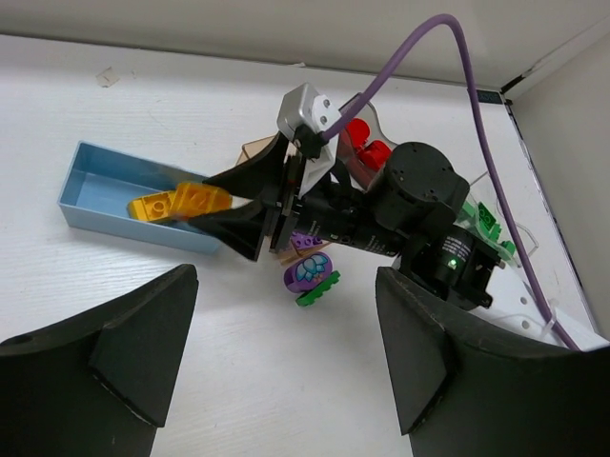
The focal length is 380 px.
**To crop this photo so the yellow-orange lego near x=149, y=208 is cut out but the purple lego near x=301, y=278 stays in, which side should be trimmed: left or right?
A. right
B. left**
B

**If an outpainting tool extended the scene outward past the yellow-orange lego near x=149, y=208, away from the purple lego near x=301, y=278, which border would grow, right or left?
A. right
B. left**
B

